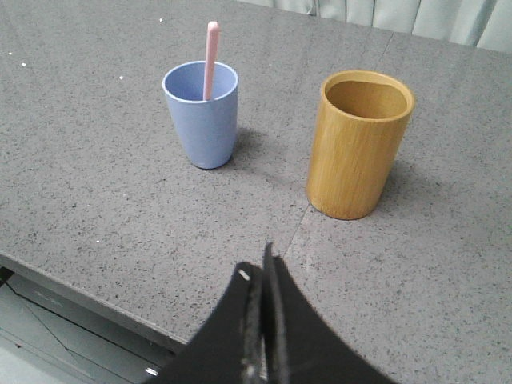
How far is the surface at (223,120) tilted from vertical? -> Approx. 6 degrees.
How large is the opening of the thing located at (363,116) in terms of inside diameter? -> Approx. 0.076 m.
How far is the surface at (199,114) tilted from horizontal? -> Approx. 85 degrees.
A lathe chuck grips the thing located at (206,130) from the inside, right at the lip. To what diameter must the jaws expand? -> Approx. 0.074 m.
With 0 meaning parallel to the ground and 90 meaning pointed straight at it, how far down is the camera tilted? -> Approx. 48 degrees.
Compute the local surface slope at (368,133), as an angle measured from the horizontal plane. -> Approx. 90 degrees.
